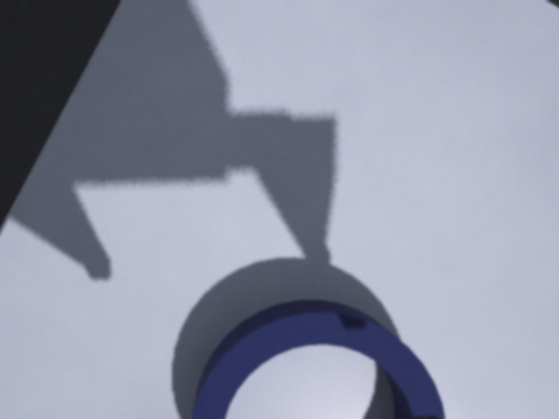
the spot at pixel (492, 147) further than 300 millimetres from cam No
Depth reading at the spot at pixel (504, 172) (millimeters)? Approximately 215 millimetres.
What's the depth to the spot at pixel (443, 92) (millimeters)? Approximately 212 millimetres.
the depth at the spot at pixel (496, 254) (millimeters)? It's 216 millimetres away.
